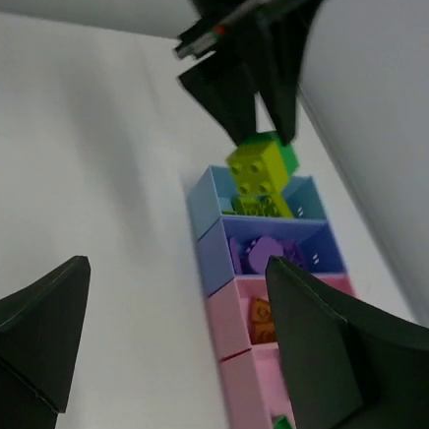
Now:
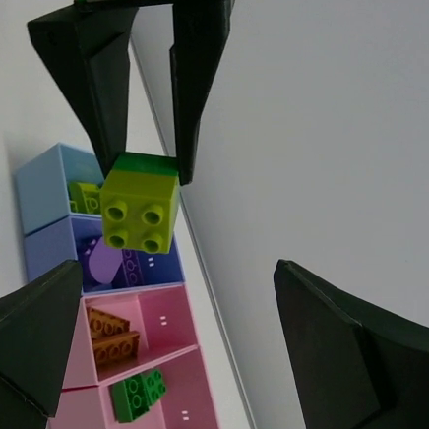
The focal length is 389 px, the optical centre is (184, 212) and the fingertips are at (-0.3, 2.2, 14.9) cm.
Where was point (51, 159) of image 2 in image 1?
[206, 178]
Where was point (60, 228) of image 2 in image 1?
[216, 229]
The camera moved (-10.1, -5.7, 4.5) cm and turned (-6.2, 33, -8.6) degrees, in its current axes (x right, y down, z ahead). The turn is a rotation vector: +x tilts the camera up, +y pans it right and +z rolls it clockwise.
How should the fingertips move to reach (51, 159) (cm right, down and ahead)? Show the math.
Match in image 1: (206, 178)
Lens distortion: small
Corrected for the turn = (206, 178) rotated by (6.2, -33, 8.6) degrees = (-30, 111)
Disparity in x = -30 - 51 = -81 px
Pixels from centre = -30 - 184 = -214 px
Depth = (focal length * move right - pixels from centre * move ahead) / disparity = (389 * (-10.1) - (-214) * 4.5) / (-81) = (-3928.9 - (-963)) / (-81) = -2965.9 / (-81) = 36.6 cm
Right of the camera = (x - centre x) * depth / focal length = (51 - 184) * 36.6 / 389 = -12.5 cm
Down from the camera = (y - centre y) * depth / focal length = (159 - 212) * 36.6 / 389 = -5.0 cm
From the fingertips = (right, down, depth) - fingertips = (-12.5, -5.0, 36.6) - (-0.3, 2.2, 14.9) = (-12.2, -7.2, 21.7) cm
Is that point where the fingertips would close? no
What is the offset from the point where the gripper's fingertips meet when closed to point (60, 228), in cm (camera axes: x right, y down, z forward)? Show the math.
Match in image 1: (216, 229)
Lens distortion: small
Corrected for the turn = (216, 229) rotated by (6.2, -33, 8.6) degrees = (-25, 172)
Disparity in x = -25 - 60 = -85 px
Pixels from centre = -25 - 184 = -209 px
Depth = (focal length * move right - pixels from centre * move ahead) / disparity = (389 * (-10.1) - (-209) * 4.5) / (-85) = (-3928.9 - (-940.5)) / (-85) = -2988.4 / (-85) = 35.2 cm
Right of the camera = (x - centre x) * depth / focal length = (60 - 184) * 35.2 / 389 = -11.2 cm
Down from the camera = (y - centre y) * depth / focal length = (228 - 212) * 35.2 / 389 = 1.4 cm
From the fingertips = (right, down, depth) - fingertips = (-11.2, 1.4, 35.2) - (-0.3, 2.2, 14.9) = (-10.9, -0.8, 20.3) cm
Is that point where the fingertips would close? no
